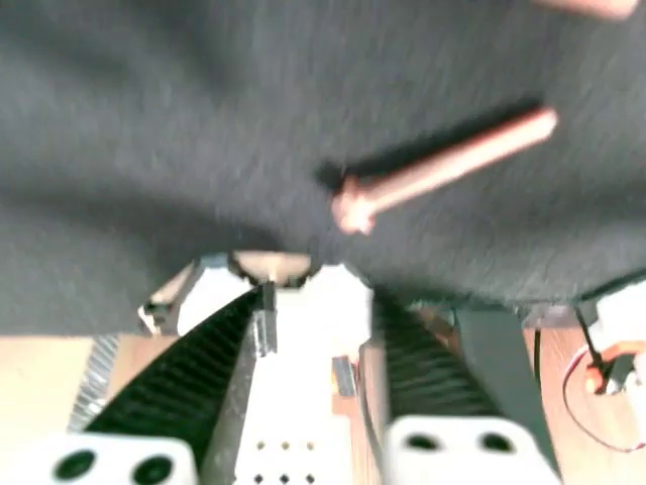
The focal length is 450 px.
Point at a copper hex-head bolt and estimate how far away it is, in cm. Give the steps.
Position in the image: (357, 202)
Edges: (334, 217), (538, 109)
Size in pixels = √((538 − 334)² + (217 − 109)²) = 231 px
Real size ≈ 7.4 cm
Depth = focal length × real size ÷ size in pixels = 450 × 7.4 ÷ 231 = 14.4 cm
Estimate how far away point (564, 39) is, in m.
0.124
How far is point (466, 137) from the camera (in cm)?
15.0
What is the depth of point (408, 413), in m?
0.083
